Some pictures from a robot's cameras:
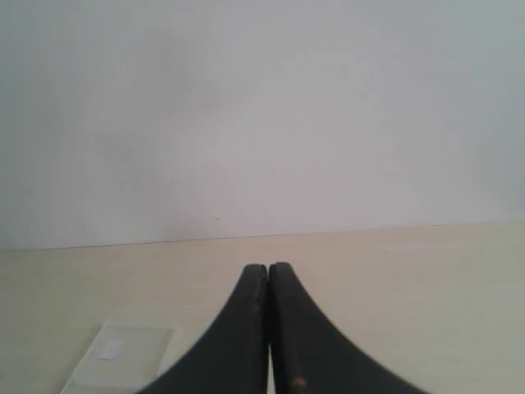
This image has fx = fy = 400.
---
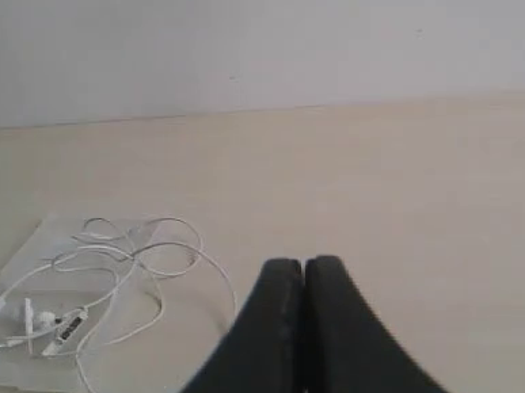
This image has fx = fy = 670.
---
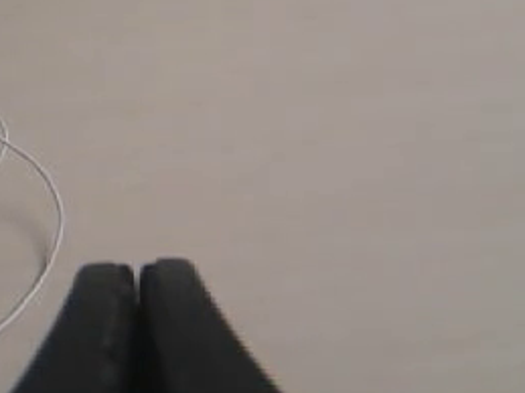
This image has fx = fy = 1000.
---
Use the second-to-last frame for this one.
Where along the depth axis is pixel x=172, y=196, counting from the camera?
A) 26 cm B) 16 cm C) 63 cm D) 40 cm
C
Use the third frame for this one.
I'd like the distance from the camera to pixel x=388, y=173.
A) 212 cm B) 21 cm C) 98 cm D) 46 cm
D
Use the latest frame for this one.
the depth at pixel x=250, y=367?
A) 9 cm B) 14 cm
A
